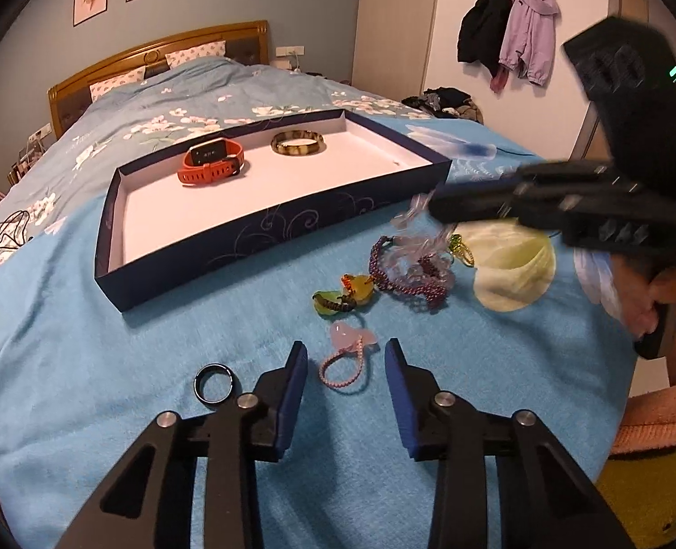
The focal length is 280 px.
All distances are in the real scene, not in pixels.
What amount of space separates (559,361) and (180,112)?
1.015 meters

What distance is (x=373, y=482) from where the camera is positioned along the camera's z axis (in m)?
0.091

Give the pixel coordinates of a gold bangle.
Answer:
[296,143]

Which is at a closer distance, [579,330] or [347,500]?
[347,500]

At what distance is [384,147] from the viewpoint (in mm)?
300

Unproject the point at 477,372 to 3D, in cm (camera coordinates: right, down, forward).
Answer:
(7.4, 5.2, 12.8)

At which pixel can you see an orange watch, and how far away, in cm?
(211, 165), 22.6 cm

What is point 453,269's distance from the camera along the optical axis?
0.588 ft

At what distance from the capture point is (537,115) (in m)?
1.053

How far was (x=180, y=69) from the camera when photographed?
1.208m

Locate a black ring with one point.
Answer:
(214, 383)

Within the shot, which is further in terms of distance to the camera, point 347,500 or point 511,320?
point 511,320

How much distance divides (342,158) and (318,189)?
0.070 meters

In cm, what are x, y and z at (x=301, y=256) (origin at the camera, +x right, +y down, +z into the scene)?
(-2.4, -1.2, 17.8)

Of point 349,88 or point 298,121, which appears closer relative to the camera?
point 298,121

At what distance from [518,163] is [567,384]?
0.365m

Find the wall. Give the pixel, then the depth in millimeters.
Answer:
[448,50], 1294 millimeters

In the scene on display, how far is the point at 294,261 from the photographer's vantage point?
0.175 metres

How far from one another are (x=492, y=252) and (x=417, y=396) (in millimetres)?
159

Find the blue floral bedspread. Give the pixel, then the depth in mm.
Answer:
[116, 347], 120 mm

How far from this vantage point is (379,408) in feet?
0.378

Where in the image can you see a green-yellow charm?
(342, 295)

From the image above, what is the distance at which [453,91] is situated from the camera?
4.454 feet
